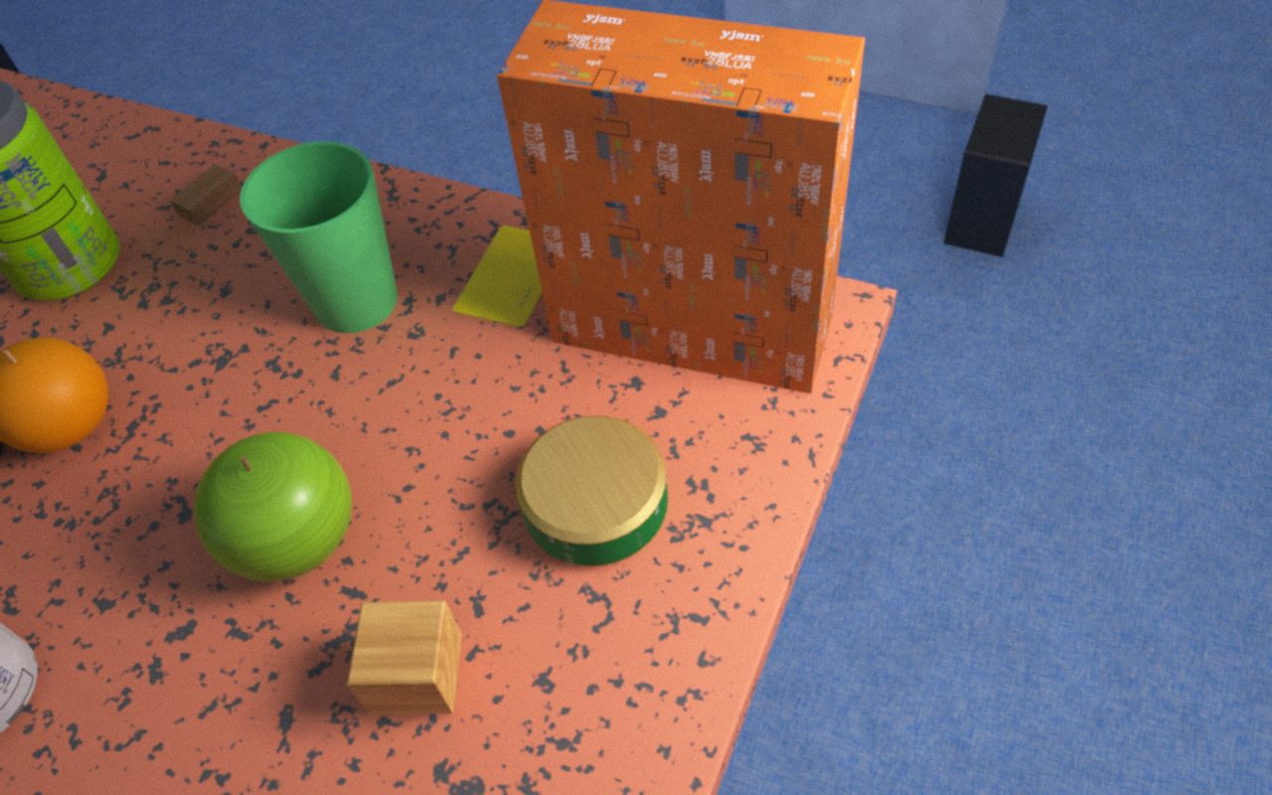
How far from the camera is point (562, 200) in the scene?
0.580 m

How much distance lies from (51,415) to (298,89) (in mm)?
2004

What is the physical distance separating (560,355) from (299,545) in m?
0.211

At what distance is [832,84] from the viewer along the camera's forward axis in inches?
19.65

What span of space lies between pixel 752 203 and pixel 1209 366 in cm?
155.0

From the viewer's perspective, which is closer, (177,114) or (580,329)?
(580,329)

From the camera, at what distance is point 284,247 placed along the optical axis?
632 mm

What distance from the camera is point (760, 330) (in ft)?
2.024

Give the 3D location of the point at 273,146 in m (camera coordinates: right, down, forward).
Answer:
(-0.288, -0.200, 0.835)

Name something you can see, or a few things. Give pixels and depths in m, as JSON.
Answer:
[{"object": "card", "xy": [504, 280], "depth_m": 0.727}, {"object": "box", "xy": [685, 184], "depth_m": 0.543}]

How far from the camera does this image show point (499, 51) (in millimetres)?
2474

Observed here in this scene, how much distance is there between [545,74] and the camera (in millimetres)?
520

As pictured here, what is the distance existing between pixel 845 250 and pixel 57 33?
207.8cm

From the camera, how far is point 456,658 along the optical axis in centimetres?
55.6

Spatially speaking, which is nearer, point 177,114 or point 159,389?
point 159,389

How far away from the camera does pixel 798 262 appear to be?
1.848 ft

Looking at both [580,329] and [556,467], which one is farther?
[580,329]

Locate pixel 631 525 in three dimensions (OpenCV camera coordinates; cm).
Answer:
(-0.2, 6.9, 56.7)
